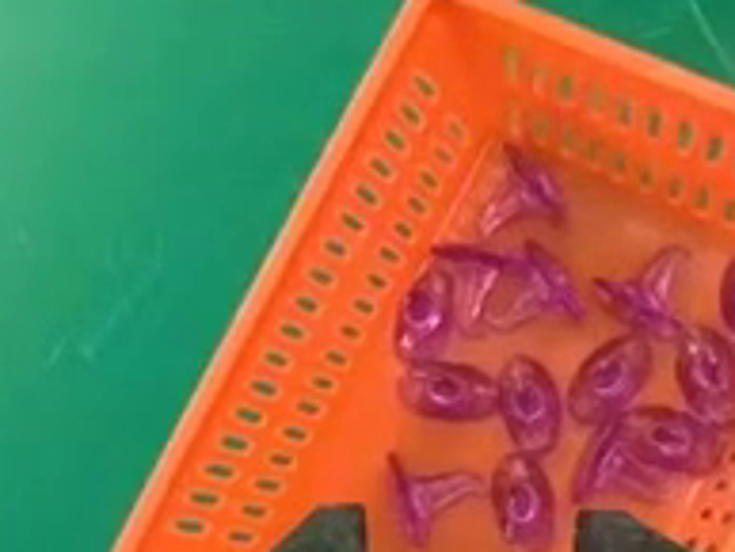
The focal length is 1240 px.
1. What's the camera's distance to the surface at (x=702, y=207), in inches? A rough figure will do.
I'd say 11 inches.
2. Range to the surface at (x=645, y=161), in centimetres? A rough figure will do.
28 centimetres, roughly.
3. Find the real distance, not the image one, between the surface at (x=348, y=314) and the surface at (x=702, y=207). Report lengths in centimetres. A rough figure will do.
That's roughly 9 centimetres.
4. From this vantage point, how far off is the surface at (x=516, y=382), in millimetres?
I'd estimate 296 millimetres.
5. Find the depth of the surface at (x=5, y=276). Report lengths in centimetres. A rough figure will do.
Around 34 centimetres.
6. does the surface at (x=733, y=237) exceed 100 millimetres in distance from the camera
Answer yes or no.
Yes.
